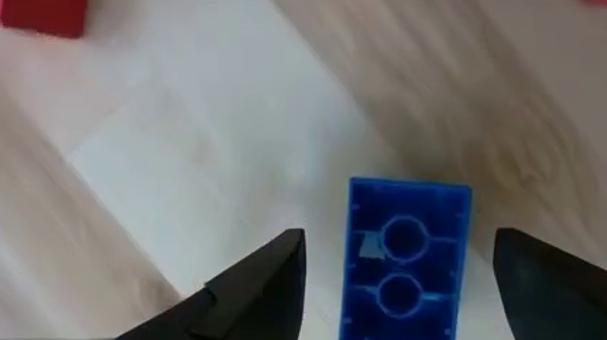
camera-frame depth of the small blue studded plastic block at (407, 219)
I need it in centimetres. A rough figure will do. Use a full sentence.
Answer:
Measured from the camera, the small blue studded plastic block at (407, 219) is 12 cm away.
